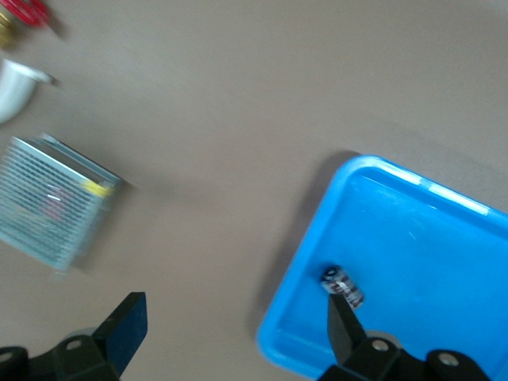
[request] Where do I need to move, side to side and up and down, to be pointing at the perforated metal box at column 57, row 194? Answer in a sentence.
[reply] Translate 20.0 cm to the left and 4.8 cm up.
[request] how far forward must the claw go to be level with the perforated metal box at column 57, row 194
Tell me briefly.
[reply] About 16.2 cm along the axis.
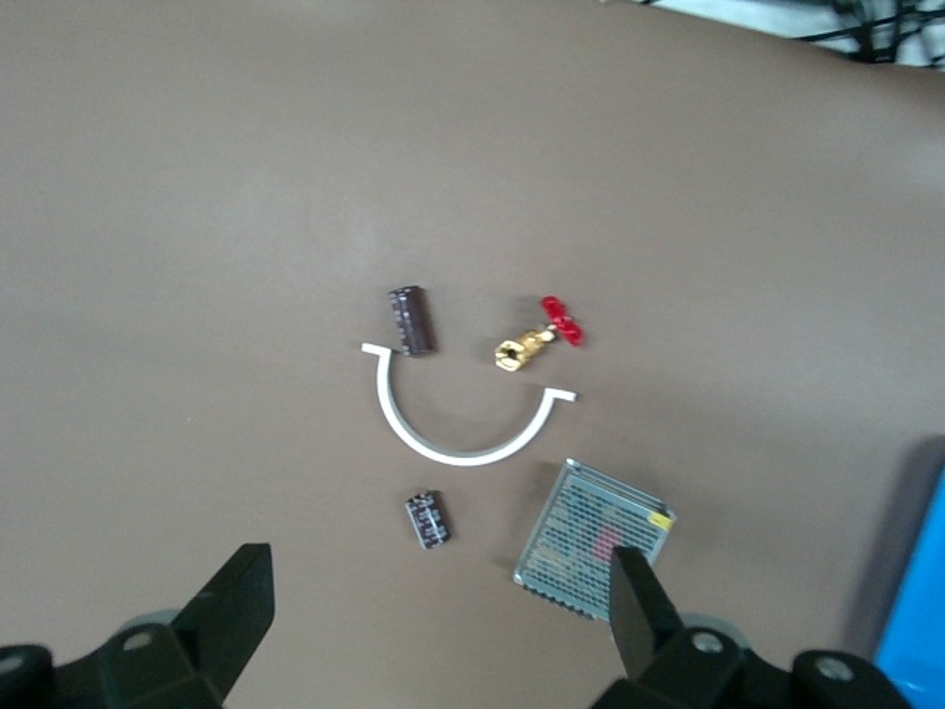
[request] Where do I need to move, side to side and up and down, to be pointing at the dark maroon capacitor at column 408, row 302? Answer in a sentence.
[reply] Translate 5.2 cm to the left and 8.4 cm up.
[request] how far forward must the claw go to be level with the dark maroon capacitor at column 408, row 302
Tell me briefly.
[reply] About 36.1 cm along the axis.
